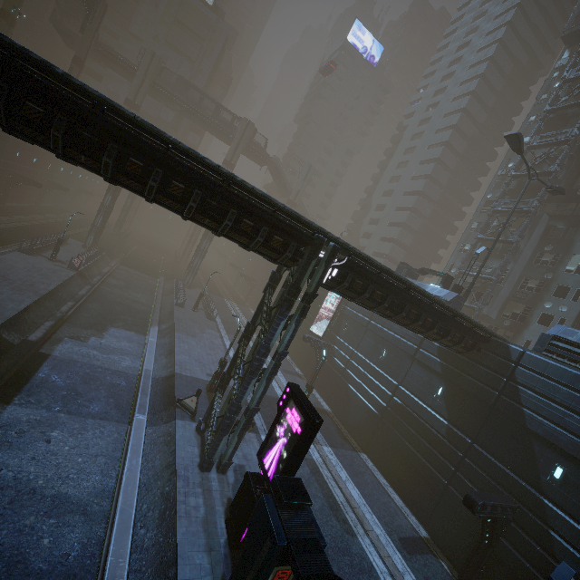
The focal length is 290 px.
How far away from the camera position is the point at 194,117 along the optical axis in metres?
51.2

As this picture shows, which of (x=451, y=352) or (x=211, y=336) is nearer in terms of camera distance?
(x=451, y=352)

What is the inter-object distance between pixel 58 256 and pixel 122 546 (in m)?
32.1

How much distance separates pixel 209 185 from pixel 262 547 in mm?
11280

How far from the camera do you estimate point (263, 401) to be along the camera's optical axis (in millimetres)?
22562

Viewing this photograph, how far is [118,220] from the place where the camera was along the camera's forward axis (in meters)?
56.6

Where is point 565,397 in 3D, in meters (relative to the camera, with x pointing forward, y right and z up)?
(14.09, 13.37, -5.22)

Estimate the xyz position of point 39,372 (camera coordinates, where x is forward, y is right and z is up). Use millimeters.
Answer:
(16000, -13825, -4525)

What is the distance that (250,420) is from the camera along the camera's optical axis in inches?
541

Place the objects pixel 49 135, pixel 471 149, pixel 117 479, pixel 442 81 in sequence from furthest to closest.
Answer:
pixel 442 81 > pixel 471 149 > pixel 117 479 > pixel 49 135

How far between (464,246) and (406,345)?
23.2 meters

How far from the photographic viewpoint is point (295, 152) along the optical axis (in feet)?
232

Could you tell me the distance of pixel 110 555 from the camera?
9133 millimetres

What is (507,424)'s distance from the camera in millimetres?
15750

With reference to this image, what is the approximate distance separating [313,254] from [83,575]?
13244 mm

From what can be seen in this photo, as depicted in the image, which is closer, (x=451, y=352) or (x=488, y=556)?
(x=488, y=556)

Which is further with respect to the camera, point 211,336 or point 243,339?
point 211,336

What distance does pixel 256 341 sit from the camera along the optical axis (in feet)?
51.3

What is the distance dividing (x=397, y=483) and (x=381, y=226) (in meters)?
44.3

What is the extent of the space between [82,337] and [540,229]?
4371 cm

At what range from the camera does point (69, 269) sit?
29391mm

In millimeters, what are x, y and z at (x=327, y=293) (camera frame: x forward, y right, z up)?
(34844, 4519, -381)

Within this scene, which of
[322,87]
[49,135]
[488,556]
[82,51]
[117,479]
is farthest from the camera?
[322,87]
